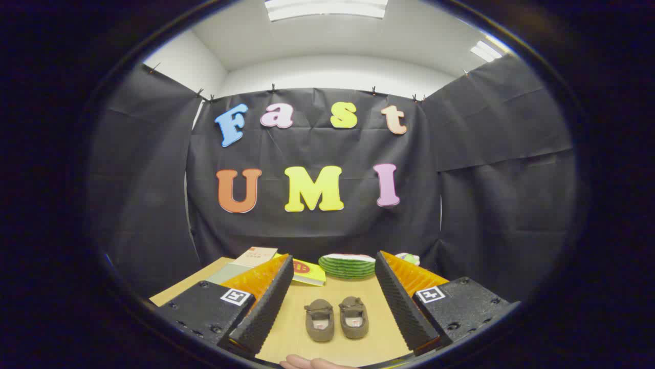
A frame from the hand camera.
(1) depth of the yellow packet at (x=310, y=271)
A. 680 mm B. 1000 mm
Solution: A
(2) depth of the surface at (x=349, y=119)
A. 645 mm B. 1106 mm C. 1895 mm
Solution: B
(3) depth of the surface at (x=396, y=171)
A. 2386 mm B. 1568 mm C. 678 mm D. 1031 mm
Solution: D
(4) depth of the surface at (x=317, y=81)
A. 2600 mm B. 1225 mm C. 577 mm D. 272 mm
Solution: B
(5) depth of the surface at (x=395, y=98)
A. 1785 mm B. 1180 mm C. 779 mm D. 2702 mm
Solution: B
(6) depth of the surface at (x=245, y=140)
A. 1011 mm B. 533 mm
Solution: A
